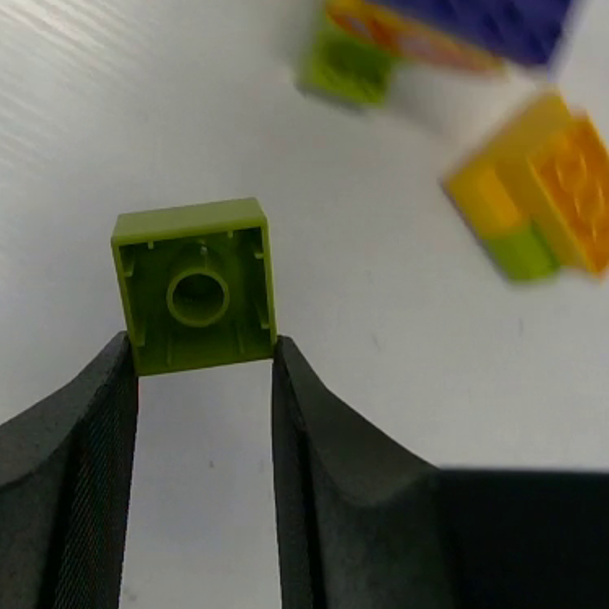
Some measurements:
Prompt: Quick check: is the lime green brick located at [521, 253] too wide for fingers that open to 10 millimeters? Return a boolean.
Response: True

Prompt: Tell me which way the orange-yellow lego located at [547, 171] should move sideways to be centred in the frame.
Response: left

